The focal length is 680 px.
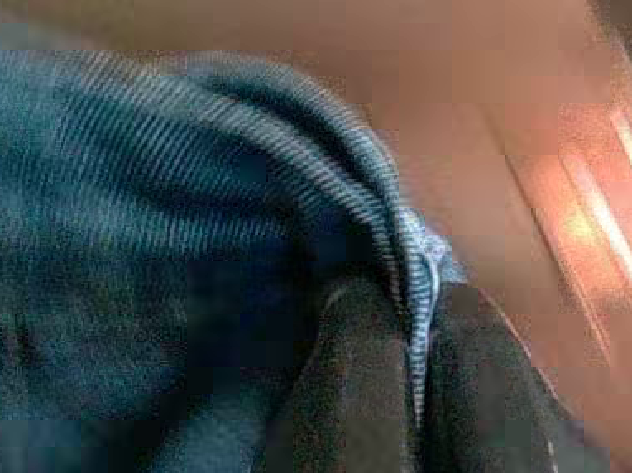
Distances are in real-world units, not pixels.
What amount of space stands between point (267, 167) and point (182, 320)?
1.24 inches

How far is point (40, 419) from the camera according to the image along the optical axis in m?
0.11

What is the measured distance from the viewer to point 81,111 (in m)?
0.09

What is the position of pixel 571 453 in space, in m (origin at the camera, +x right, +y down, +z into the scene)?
(0.024, 0.020, 0.061)

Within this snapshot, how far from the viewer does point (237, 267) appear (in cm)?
9.9

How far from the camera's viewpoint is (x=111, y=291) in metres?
0.10

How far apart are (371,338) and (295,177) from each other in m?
0.02

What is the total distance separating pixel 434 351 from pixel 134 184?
0.05 meters

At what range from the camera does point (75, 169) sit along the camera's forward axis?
95mm

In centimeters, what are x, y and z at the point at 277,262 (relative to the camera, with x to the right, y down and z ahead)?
(-0.6, 0.4, 9.7)

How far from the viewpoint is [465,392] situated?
6.7 centimetres

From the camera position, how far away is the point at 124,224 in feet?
0.32

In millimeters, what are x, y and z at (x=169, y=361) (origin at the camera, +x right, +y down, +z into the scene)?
(-23, 19, 106)

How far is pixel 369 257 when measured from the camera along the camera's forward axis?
8.2cm

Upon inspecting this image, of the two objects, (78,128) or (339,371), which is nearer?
(339,371)

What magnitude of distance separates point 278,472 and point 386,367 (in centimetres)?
1.5

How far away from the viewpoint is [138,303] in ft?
0.34

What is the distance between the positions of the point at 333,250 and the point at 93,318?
0.04 m

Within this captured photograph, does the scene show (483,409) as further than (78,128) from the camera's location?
No

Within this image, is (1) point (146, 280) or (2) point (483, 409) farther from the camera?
(1) point (146, 280)
